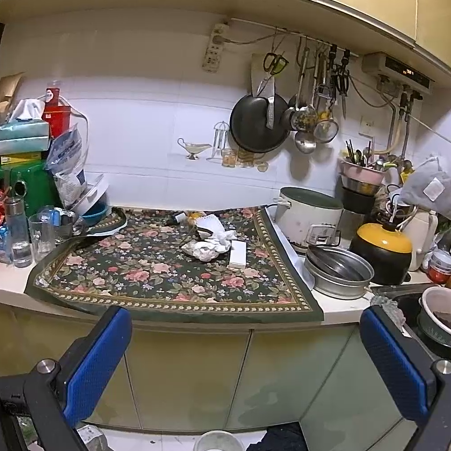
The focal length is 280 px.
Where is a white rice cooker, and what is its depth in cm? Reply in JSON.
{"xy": [310, 217], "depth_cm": 93.9}
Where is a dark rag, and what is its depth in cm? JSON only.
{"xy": [283, 450], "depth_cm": 90.0}
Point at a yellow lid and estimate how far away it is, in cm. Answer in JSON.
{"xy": [385, 237], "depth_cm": 89.7}
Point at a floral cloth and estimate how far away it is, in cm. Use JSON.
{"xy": [173, 268], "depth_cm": 76.8}
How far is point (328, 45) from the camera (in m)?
0.873
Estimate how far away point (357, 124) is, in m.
1.105
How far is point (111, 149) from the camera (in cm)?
95.0
